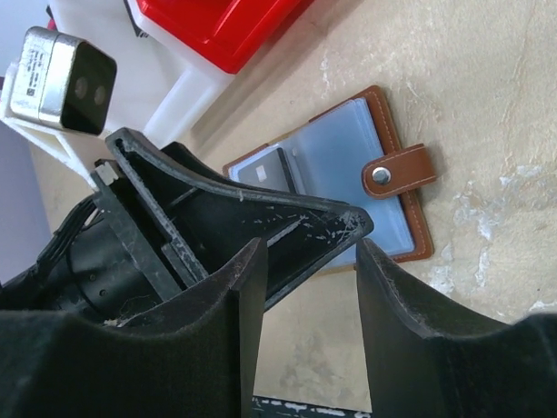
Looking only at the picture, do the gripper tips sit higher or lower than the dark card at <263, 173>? lower
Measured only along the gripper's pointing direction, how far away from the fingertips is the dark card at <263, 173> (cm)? 11.9 cm
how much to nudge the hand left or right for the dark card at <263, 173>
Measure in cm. left 3.7 cm
